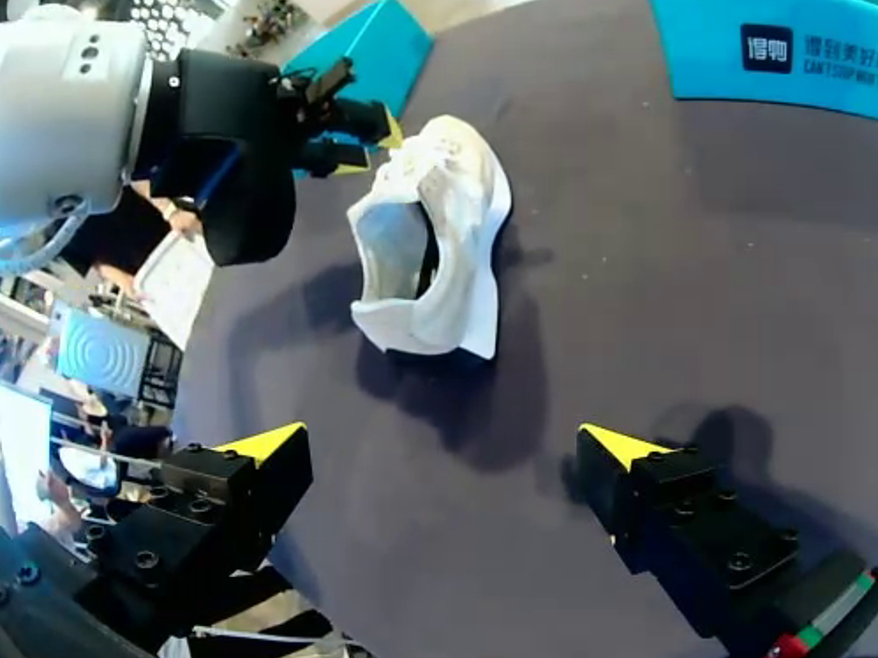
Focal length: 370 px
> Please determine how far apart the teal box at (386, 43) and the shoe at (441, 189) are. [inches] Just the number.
16.2
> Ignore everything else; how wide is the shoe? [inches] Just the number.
4.9
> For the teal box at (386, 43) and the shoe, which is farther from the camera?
teal box
